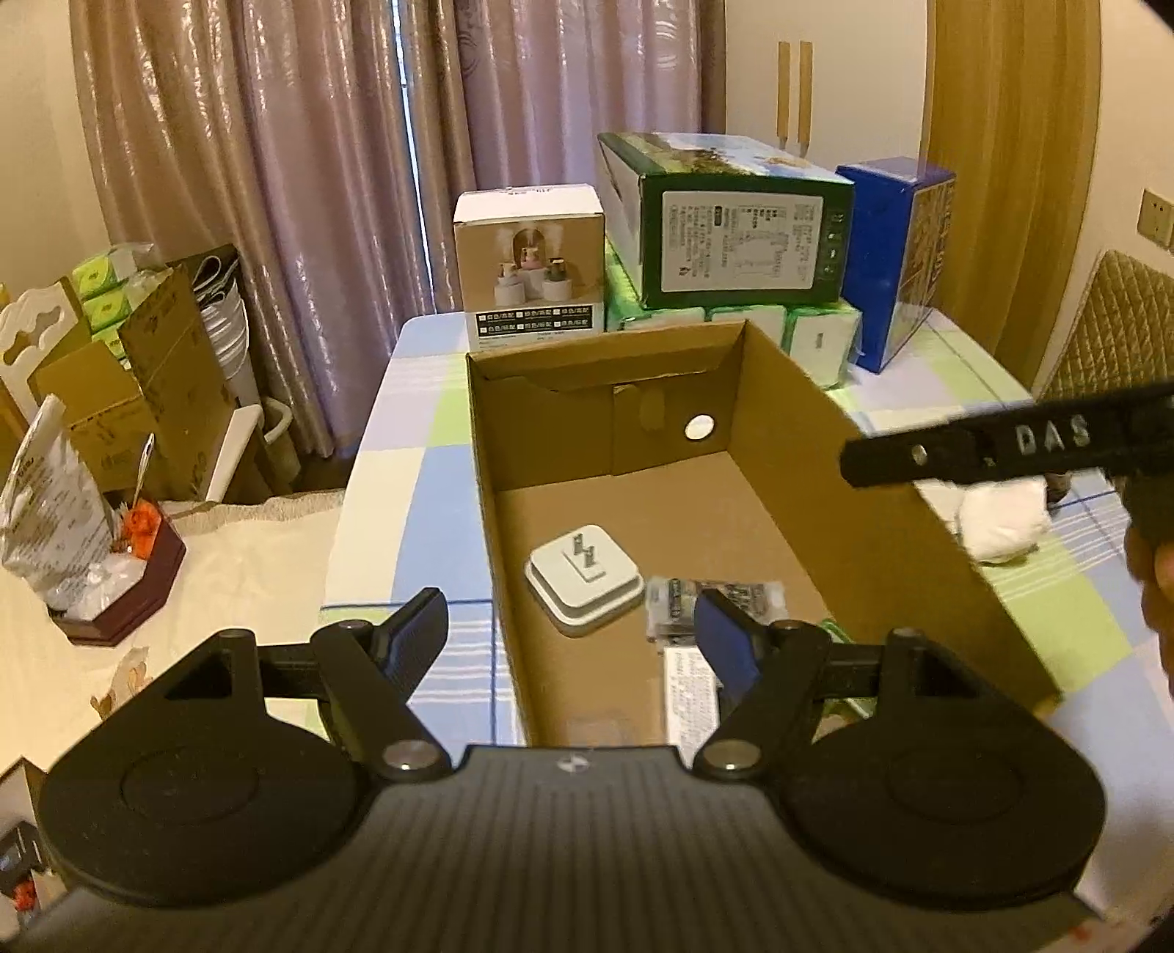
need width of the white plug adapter ~2.5 inches
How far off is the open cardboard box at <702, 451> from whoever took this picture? ~18.1 inches
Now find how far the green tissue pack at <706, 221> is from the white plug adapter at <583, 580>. ~12.2 inches
